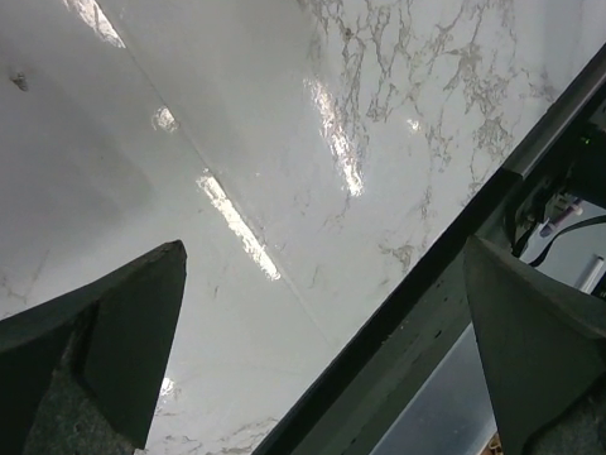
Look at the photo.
Measured sideways from the fingers, the position of the marble is 1.7 cm to the left.
The marble has a depth from the camera of 17.8 cm.
